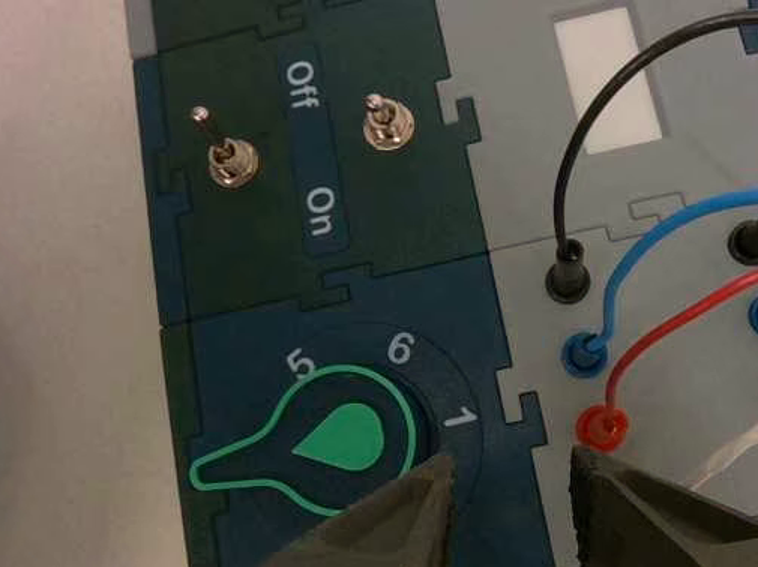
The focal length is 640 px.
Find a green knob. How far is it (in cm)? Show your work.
Position in the image: (332, 440)
Endpoints: (324, 464), (377, 414)
Size in pixels = sqrt((377 - 324)**2 + (464 - 414)**2) = 73 px
Real size ~ 2.0 cm
Distance from the camera = focal length * real size / size in pixels = 640 * 2.0 / 73 = 17.5 cm
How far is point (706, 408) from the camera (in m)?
0.19
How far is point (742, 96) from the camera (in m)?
0.20
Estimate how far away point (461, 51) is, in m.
0.21
